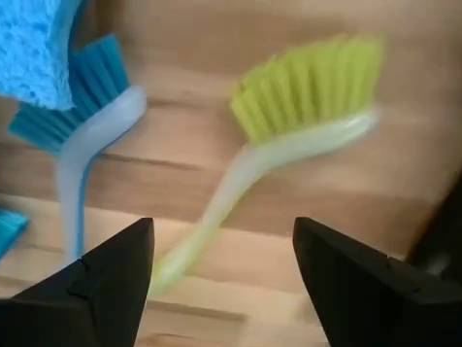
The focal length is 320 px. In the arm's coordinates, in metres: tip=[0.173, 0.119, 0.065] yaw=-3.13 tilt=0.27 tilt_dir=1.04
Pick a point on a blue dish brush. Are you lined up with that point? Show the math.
Blue dish brush: at (82, 147)
Going straight down, the gripper lands at: (239, 128)
Gap right in the picture ≈ -0.078 m
Gap up in the picture ≈ -0.001 m
Picture right, in the arm's axes = (cos(yaw), sin(yaw)) = (cos(-3.13), sin(-3.13)) = (-1.000, -0.012)
Picture up, in the arm's axes = (-sin(yaw), cos(yaw)) = (0.012, -1.000)
Move = gap right * picture right + gap up * picture up = -0.078 * (-1.000, -0.012) + (-0.001) * (0.012, -1.000) = (0.078, 0.002) m
Target = tip + move = (0.173, 0.119) + (0.078, 0.002) = (0.251, 0.121) m
Distance to move = sqrt(0.078^2 + 0.002^2) = 0.078 m
Lined up (within 0.02 m)? 0.078 >= 0.02, so no
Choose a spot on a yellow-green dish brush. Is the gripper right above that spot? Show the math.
Yellow-green dish brush: at (290, 136)
Going straight down, the gripper lands at: (239, 128)
Gap right in the picture ≈ 0.024 m
Gap up in the picture ≈ 0.008 m, ignoring height (the point only appears below the landing spot because of the viewpoint)
Picture right, in the arm's axes = (cos(yaw), sin(yaw)) = (cos(-3.13), sin(-3.13)) = (-1.000, -0.012)
Picture up, in the arm's axes = (-sin(yaw), cos(yaw)) = (0.012, -1.000)
Move = gap right * picture right + gap up * picture up = 0.024 * (-1.000, -0.012) + 0.008 * (0.012, -1.000) = (-0.024, -0.008) m
Target = tip + move = (0.173, 0.119) + (-0.024, -0.008) = (0.149, 0.111) m
Distance to move = sqrt((-0.024)^2 + (-0.008)^2) = 0.025 m
Lined up (within 0.02 m)? 0.025 >= 0.02, so no
